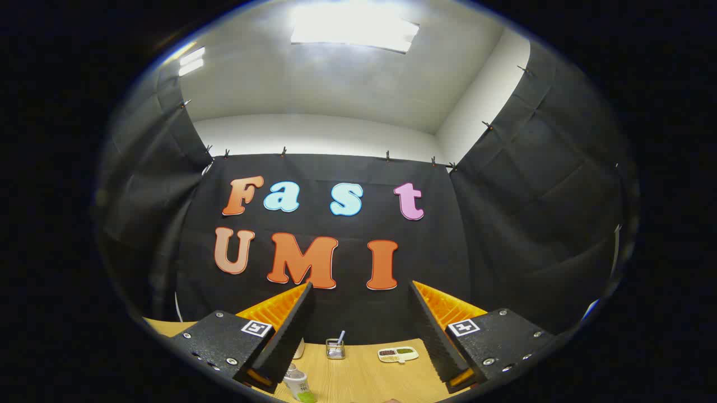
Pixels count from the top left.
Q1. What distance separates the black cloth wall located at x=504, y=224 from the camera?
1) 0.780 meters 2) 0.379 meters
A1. 1) 0.780 meters

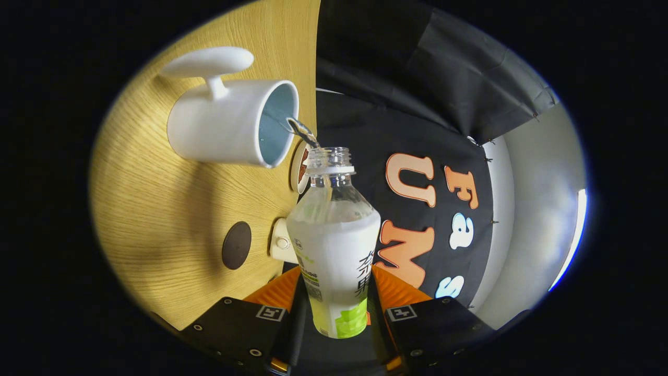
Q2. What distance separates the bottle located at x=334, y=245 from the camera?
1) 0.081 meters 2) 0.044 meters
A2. 1) 0.081 meters

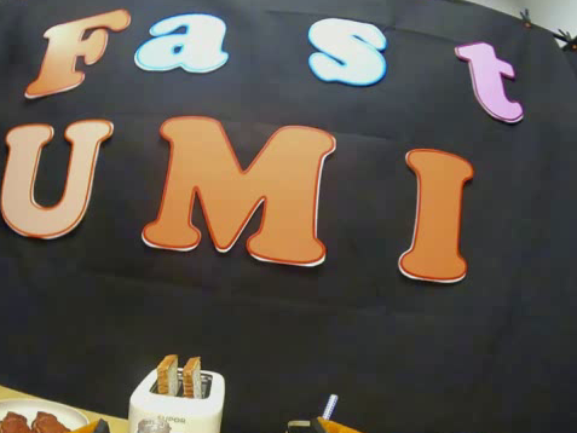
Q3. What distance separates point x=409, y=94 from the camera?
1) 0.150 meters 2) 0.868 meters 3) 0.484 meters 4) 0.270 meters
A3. 2) 0.868 meters

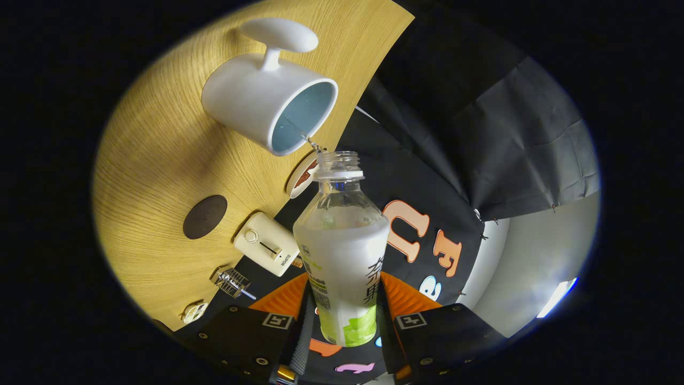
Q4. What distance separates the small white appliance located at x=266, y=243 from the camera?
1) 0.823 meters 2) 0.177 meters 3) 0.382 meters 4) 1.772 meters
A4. 3) 0.382 meters

